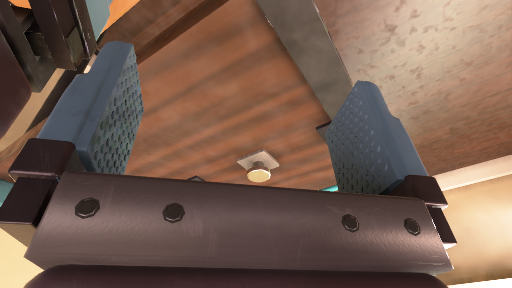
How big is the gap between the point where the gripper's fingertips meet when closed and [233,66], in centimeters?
23.8

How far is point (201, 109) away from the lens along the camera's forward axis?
412 millimetres

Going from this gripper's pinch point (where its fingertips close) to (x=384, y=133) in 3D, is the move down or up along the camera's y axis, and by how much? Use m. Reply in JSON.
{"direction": "down", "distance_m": 0.019}

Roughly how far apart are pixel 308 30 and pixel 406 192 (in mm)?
258

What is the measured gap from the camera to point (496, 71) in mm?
1335

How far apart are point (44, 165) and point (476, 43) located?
5.252ft

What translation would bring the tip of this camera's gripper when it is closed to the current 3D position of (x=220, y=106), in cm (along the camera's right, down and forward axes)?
(-4.8, -3.3, 27.9)

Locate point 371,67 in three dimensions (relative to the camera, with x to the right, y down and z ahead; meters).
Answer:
(0.547, -0.363, 1.297)

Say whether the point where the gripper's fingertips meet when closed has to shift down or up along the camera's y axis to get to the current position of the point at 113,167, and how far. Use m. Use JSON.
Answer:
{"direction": "down", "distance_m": 0.031}

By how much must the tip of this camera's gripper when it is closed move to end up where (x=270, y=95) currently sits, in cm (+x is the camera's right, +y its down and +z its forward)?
(2.6, -4.7, 26.5)

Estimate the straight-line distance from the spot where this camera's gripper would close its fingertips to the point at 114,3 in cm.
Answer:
18.9

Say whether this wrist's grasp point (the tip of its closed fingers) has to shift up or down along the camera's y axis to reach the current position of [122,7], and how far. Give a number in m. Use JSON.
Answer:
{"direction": "up", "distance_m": 0.098}

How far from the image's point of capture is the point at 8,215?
61 mm

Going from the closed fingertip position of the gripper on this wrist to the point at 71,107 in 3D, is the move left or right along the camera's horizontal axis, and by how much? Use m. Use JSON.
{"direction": "left", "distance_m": 0.050}

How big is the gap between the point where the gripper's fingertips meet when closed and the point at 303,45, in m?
0.221

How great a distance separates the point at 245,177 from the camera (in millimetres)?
573

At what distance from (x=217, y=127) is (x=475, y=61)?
142.6 cm

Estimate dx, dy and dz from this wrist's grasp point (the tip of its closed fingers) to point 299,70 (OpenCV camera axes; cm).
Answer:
(6.2, -7.4, 23.1)

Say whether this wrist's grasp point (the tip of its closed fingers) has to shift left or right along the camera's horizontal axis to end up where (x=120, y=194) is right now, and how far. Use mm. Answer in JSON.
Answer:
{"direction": "left", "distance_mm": 26}

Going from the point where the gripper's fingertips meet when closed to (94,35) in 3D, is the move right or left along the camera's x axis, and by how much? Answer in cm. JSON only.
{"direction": "left", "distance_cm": 7.3}
